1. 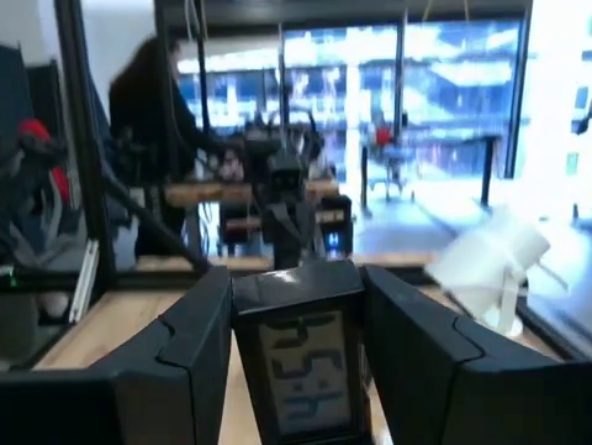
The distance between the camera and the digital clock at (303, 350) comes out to 0.3 feet.
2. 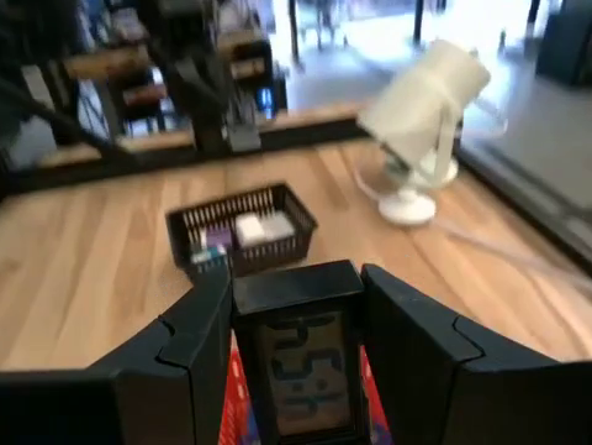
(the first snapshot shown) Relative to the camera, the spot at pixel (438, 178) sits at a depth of 14.5 feet.
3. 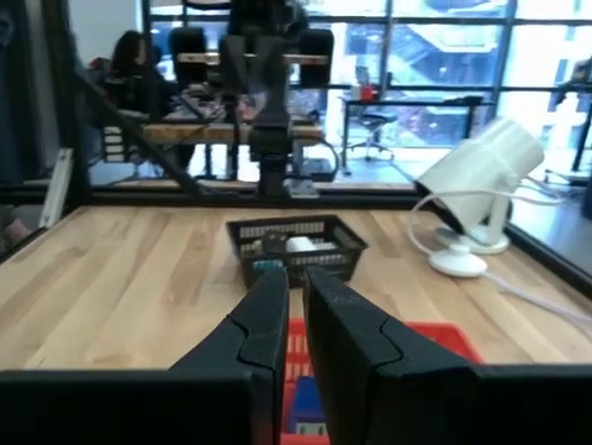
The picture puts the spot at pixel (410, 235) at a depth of 2.1 feet.
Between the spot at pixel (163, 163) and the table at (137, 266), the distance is 0.9 feet.
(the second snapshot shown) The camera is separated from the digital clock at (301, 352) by 0.3 feet.
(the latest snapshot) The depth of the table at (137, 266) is 1.7 feet.
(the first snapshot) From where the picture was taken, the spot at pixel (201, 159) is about 6.5 feet away.
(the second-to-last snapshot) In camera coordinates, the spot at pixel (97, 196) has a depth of 2.0 feet.
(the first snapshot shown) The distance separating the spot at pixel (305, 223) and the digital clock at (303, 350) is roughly 1.4 feet.
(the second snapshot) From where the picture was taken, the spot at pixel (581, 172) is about 7.0 feet away.
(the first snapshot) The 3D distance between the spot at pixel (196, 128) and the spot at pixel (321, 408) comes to 6.4 feet.
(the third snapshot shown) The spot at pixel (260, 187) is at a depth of 2.4 feet.
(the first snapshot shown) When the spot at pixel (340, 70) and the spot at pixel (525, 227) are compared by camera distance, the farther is the spot at pixel (340, 70).
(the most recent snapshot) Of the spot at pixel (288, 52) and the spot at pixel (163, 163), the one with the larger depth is the spot at pixel (163, 163).
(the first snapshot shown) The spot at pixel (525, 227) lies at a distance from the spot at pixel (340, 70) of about 13.2 feet.
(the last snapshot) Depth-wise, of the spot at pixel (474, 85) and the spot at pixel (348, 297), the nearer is the spot at pixel (348, 297).
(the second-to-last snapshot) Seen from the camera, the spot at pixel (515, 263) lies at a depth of 1.5 feet.
